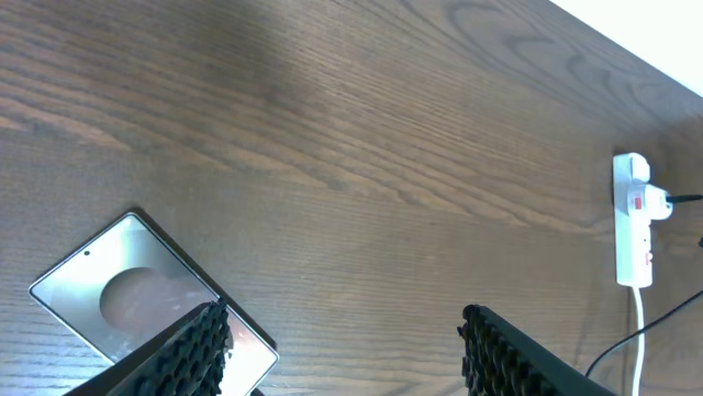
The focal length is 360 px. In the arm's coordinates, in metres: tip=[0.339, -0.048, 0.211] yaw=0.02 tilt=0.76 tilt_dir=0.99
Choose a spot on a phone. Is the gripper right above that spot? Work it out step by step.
Phone: at (123, 287)
Spot straight below the gripper: (223, 276)
Error right in the image ≈ -0.068 m
Error up in the image ≈ -0.007 m
Image right, in the arm's axes = (cos(yaw), sin(yaw)) = (cos(0.02), sin(0.02)) = (1.000, 0.020)
Image up, in the arm's axes = (-sin(yaw), cos(yaw)) = (-0.020, 1.000)
Move = error right × image right + error up × image up = -0.068 × (1.000, 0.020) + (-0.007) × (-0.020, 1.000) = (-0.068, -0.008) m
Target = tip + move = (0.339, -0.048) + (-0.068, -0.008) = (0.271, -0.056) m
Distance to move = √((-0.068)² + (-0.008)²) = 0.068 m
Lined up (within 0.02 m)? 0.068 ≥ 0.02, so no
